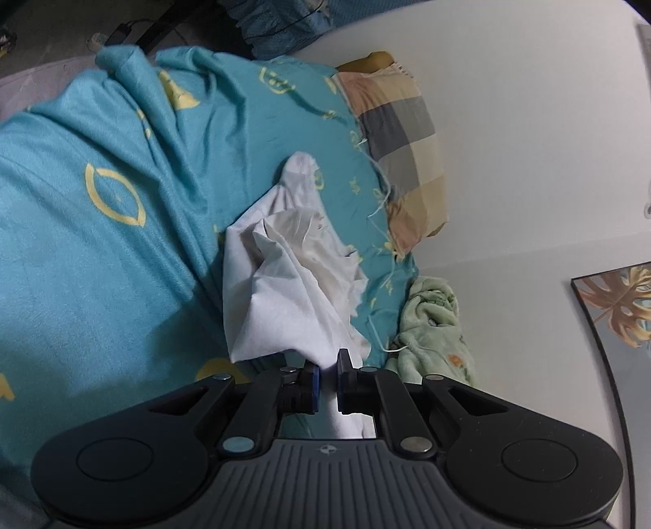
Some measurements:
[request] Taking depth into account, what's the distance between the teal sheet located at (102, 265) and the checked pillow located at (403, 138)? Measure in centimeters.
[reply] about 102.3cm
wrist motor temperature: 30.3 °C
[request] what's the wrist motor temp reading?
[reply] 30.3 °C
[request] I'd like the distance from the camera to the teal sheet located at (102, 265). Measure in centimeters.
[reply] about 17.3cm
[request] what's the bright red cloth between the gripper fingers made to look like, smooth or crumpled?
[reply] The cloth at the gripper is white, not red, and it looks crumpled.
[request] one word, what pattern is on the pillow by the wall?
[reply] Checked
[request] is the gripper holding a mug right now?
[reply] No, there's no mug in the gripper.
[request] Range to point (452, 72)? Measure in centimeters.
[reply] about 94.3cm
